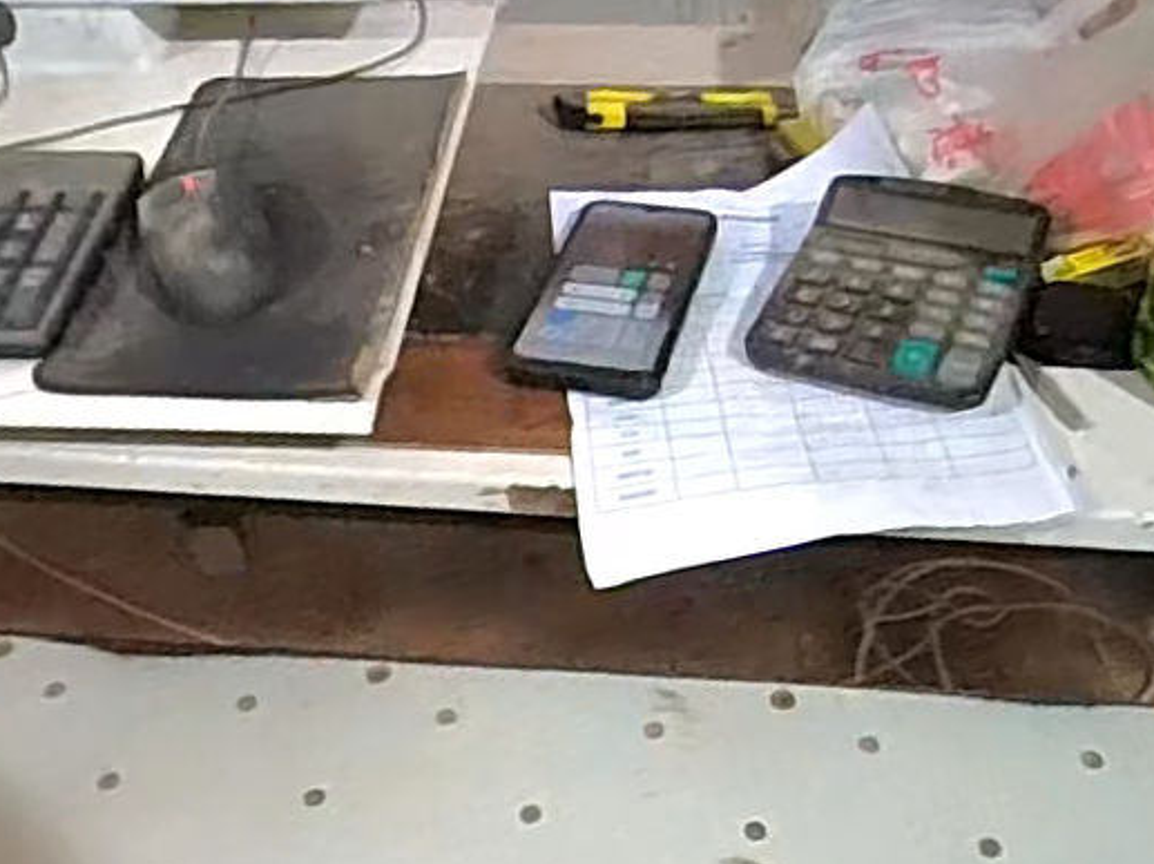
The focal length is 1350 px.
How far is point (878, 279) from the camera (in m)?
0.650
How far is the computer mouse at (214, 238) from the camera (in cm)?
63.6
